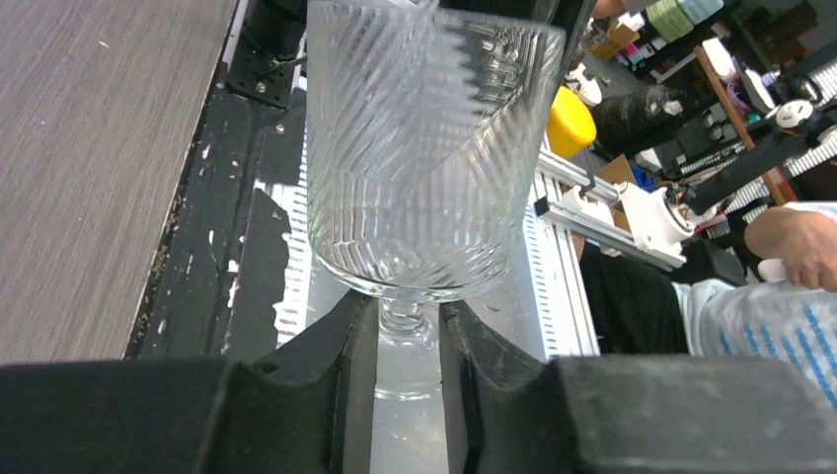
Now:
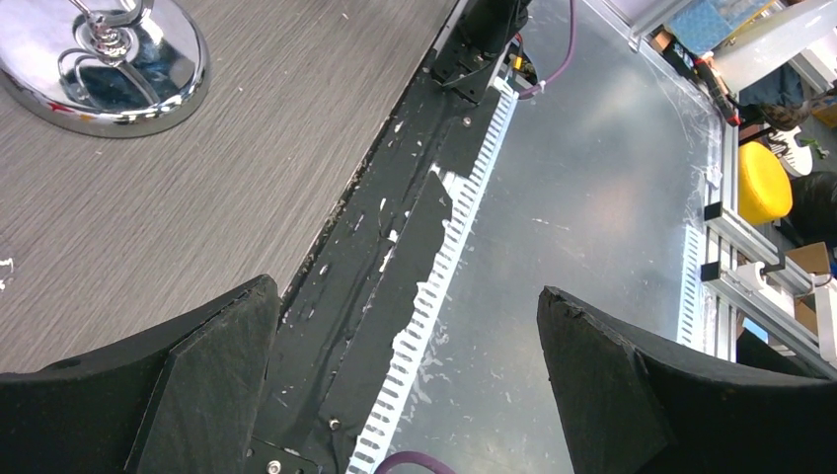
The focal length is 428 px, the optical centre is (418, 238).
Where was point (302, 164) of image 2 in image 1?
[99, 221]
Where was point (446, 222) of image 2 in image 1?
[287, 235]
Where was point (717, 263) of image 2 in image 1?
[545, 197]
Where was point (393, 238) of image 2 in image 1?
[233, 268]
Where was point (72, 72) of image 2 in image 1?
out of view
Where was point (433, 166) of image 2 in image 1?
[257, 183]
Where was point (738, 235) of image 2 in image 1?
[555, 169]
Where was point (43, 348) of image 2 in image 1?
out of view
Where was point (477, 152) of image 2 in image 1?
[299, 157]
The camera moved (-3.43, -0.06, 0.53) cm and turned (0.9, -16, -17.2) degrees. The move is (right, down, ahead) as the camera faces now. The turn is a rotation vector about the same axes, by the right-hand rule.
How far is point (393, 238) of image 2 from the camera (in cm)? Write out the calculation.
Match in image 1: (233, 268)
Lens distortion: small
With the camera's turn undone = (233, 268) rotated by (-0.9, 16, 17.2) degrees = (359, 237)
Parallax in x = 359 − 393 = -34 px
Pixels from centre = 359 − 418 = -59 px
Depth = (focal length × move right − pixels from centre × move ahead) / parallax = (428 × (-3.43) − (-59) × 0.53) / (-34) = (-1468.04 − (-31.27)) / (-34) = -1436.77 / (-34) = 42.3 cm
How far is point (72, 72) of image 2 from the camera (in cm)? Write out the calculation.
Match in image 1: out of view, so can't triangulate
Depth by eye ≈ 31.3 cm
